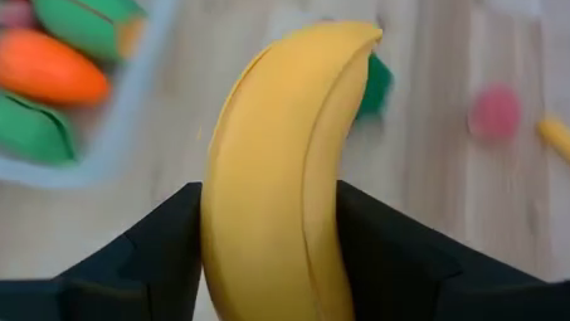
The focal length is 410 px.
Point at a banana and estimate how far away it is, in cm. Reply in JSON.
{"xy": [276, 276], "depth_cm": 7.9}
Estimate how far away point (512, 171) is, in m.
0.23
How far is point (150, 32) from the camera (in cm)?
19.6
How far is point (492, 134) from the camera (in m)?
0.23
